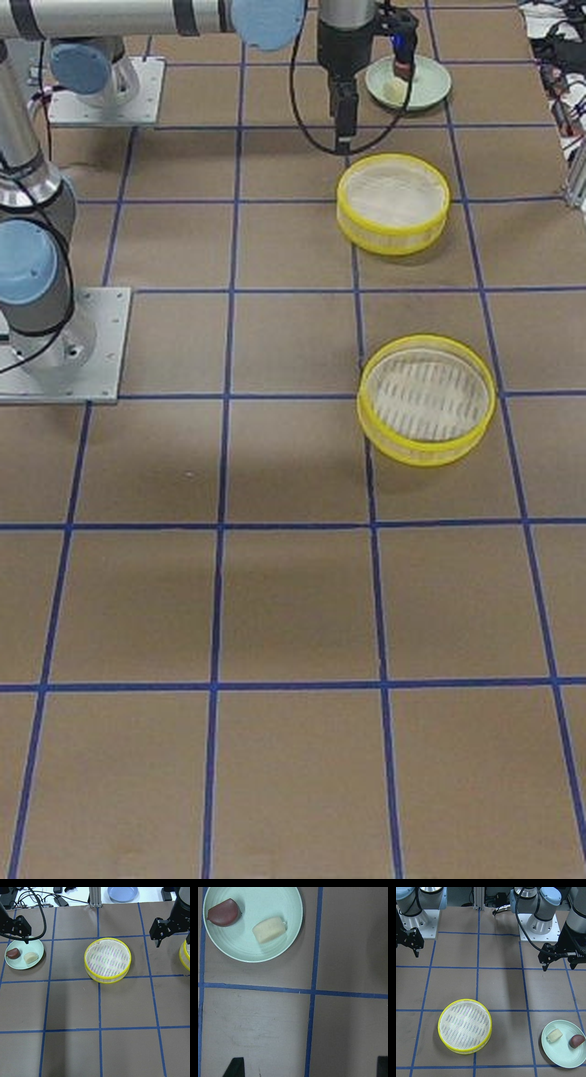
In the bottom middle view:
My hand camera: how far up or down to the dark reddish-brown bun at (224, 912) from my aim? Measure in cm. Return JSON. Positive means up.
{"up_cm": 16.8}

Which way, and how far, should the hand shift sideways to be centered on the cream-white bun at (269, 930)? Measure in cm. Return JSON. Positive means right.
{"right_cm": -5.7}

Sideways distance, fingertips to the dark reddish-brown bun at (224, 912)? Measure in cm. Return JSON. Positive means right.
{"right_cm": -14.3}

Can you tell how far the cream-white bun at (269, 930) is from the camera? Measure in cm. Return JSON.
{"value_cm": 42.1}

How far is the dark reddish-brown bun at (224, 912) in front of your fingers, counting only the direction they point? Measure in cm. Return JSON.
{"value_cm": 27.5}

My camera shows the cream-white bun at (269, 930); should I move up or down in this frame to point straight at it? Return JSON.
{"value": "up"}

